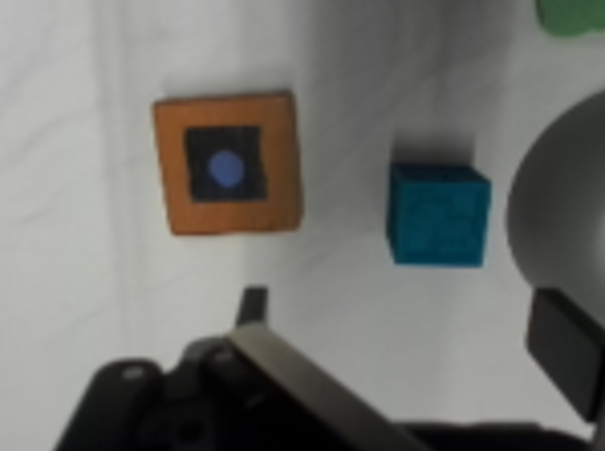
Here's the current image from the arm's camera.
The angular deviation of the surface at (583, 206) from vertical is 54°.
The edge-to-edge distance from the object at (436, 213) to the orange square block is 5.6 cm.
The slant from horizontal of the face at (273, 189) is 1°.
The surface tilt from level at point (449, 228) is 3°.
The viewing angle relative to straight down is 16°.
